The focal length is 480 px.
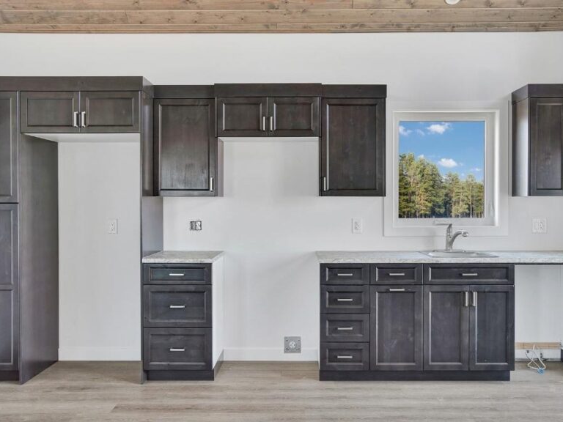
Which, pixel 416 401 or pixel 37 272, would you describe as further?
pixel 37 272

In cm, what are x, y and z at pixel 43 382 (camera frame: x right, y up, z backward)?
(-169, -122, -344)

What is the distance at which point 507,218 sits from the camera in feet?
12.6

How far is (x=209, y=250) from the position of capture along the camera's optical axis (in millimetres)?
3899

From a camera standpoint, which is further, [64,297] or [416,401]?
[64,297]

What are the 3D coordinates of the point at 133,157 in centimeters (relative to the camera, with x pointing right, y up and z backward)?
(-119, 43, -388)

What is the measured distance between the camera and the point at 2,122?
3372mm

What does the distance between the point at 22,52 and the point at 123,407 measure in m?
2.91

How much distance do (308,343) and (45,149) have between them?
2566 millimetres

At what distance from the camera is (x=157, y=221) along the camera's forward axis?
3.77 m

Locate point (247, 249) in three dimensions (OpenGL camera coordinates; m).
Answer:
(-0.28, -0.31, -3.92)

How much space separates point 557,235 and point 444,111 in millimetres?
1362

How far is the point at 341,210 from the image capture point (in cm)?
389

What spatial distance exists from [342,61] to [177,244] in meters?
2.01

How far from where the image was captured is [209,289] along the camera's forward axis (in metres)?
3.40

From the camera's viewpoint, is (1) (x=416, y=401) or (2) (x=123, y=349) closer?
(1) (x=416, y=401)

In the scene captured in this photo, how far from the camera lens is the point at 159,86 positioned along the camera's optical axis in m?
3.54

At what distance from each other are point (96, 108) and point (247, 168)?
1202 millimetres

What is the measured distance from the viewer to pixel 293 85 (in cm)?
349

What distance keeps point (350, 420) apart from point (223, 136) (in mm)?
2092

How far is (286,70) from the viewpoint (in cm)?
390
